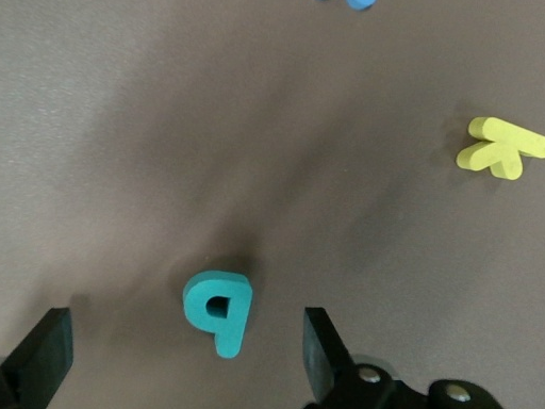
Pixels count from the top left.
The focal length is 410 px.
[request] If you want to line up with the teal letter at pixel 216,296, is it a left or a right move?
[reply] Confirmed: right.
